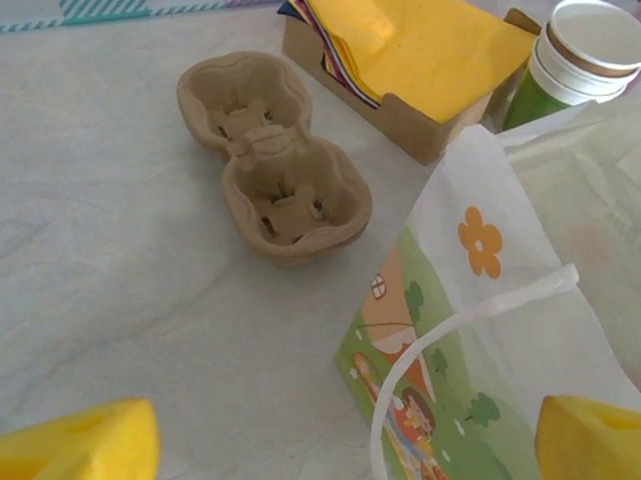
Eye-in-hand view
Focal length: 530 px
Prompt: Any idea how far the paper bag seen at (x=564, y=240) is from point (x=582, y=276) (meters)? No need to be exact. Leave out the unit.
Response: 0.02

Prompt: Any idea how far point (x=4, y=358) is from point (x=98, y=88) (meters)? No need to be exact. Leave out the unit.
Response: 0.27

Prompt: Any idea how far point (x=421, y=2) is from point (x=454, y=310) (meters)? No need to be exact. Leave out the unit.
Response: 0.48

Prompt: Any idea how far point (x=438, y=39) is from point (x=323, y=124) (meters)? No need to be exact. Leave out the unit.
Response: 0.16

